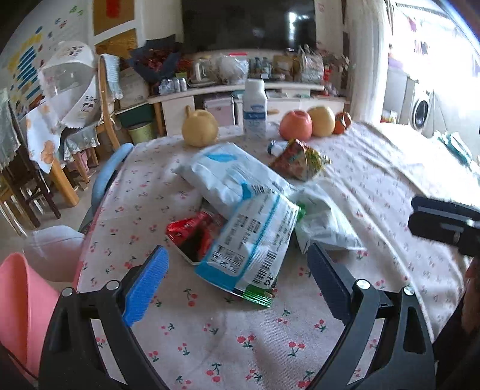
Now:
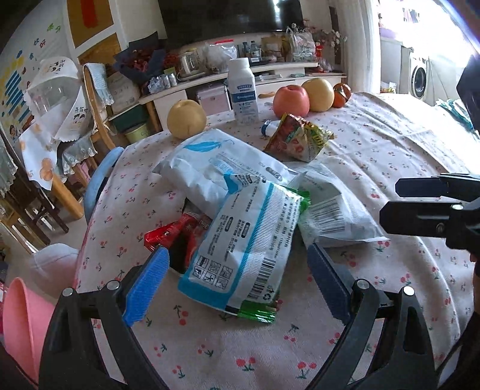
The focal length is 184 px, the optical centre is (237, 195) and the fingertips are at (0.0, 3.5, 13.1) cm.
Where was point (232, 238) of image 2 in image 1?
[246, 232]
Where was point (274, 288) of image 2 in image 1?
[274, 276]
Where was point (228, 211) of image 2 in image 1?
[243, 212]
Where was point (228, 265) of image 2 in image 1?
[241, 253]
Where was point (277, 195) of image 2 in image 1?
[282, 204]
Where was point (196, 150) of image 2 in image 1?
[215, 159]
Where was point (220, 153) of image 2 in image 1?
[235, 165]
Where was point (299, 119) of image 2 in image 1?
[302, 144]
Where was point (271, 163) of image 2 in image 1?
[276, 178]
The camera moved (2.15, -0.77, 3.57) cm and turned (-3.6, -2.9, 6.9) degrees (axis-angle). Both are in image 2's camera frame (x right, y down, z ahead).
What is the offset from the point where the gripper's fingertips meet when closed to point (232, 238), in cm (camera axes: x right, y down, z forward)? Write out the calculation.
Match in image 1: (246, 232)
Lens distortion: small
With the camera's turn undone = (246, 232) rotated by (3.6, 2.9, -6.9) degrees = (259, 218)
Shift in x = 259 − 232 = 27 px
Pixels from centre = 259 − 237 = 22 px
Depth = (focal length × move right − pixels from centre × move ahead) / shift = (184 × 2.15 − 22 × 3.57) / 27 = (395.6 − 78.54) / 27 = 317.06 / 27 = 11.7 cm
Right of the camera = (x − centre x) × depth / focal length = (232 − 237) × 11.7 / 184 = -0.3 cm
Down from the camera = (y − centre y) × depth / focal length = (238 − 195) × 11.7 / 184 = 2.7 cm
From the fingertips = (right, down, depth) − fingertips = (-0.3, 2.7, 11.7) − (0.0, 3.5, 13.1) = (-0.3, -0.8, -1.4) cm
Between the fingers? yes
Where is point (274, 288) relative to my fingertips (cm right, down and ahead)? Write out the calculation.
Match in image 1: (274, 276)
Lens distortion: noticeable, but triangulation still works here
With the camera's turn undone = (274, 276) rotated by (3.6, 2.9, -6.9) degrees = (291, 258)
Shift in y = 258 − 288 = -30 px
Pixels from centre = 258 − 195 = 63 px
Depth = (focal length × move down − pixels from centre × move ahead) / shift = (184 × (-0.77) − 63 × 3.57) / (-30) = (-141.68 − 224.91) / (-30) = -366.59 / (-30) = 12.2 cm
Right of the camera ≈ 2.8 cm
Down from the camera ≈ 6.8 cm
From the fingertips = (right, down, depth) − fingertips = (2.8, 6.8, 12.2) − (0.0, 3.5, 13.1) = (2.8, 3.3, -0.9) cm
Between the fingers? no
